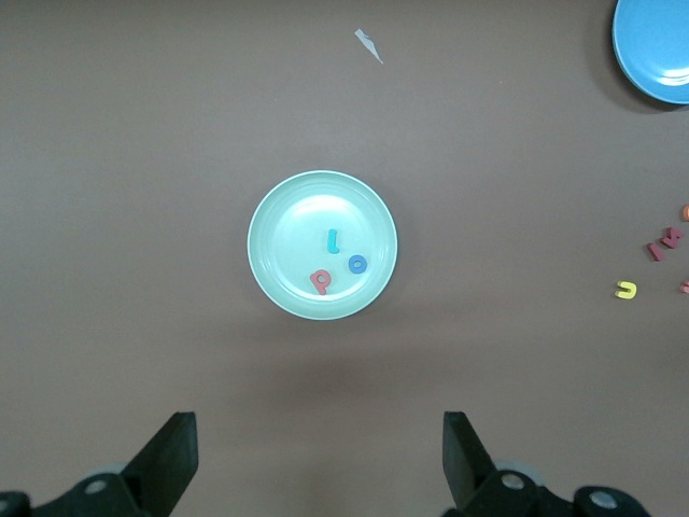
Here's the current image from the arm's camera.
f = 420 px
At what distance from the camera does pixel (433, 317) appear? Tell me briefly.
Close to 58.7 cm.
is pixel (209, 424) further away than 100 cm from cam
No
What is the depth value of pixel (222, 270)? Tell me briefly.
That's 57.7 cm.
